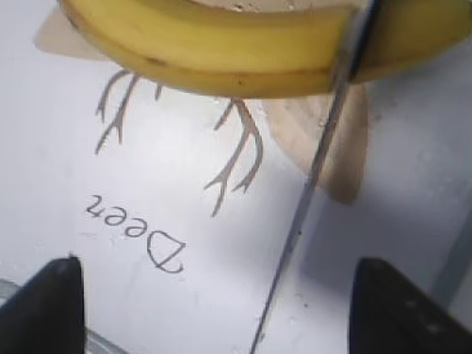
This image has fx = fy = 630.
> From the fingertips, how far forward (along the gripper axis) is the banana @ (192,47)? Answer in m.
Around 0.11 meters
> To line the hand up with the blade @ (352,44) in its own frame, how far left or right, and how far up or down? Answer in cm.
Right by 5 centimeters, then up by 3 centimeters
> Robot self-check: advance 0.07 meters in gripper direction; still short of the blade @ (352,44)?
Yes
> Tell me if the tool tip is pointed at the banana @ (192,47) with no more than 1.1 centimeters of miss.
No
